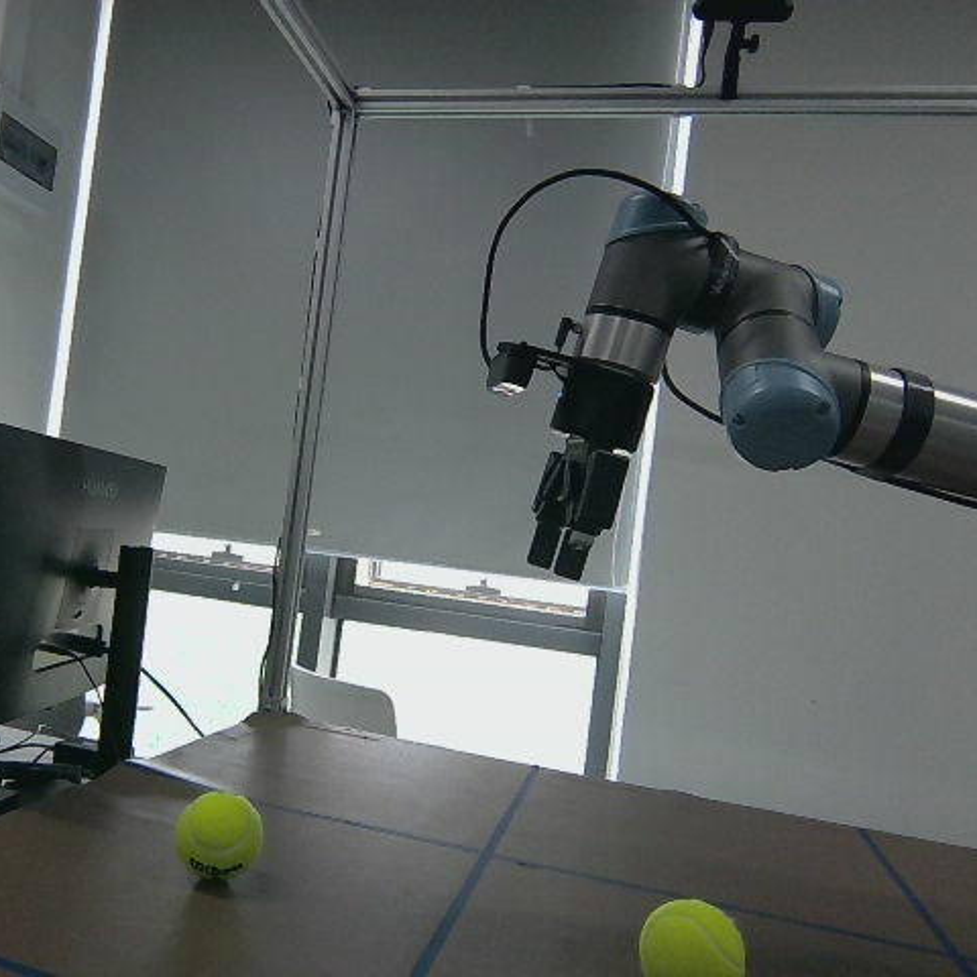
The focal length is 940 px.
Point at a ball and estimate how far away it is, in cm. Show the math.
Location: (691, 937)
Edges: (640, 938), (741, 938)
Size in pixels = 741 - 640 = 101 px
Actual size ≈ 6.6 cm
Distance = focal length × actual size / size in pixels = 940 × 6.6 / 101 = 61.4 cm
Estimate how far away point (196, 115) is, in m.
2.833
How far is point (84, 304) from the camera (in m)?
2.882
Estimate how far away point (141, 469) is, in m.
1.277
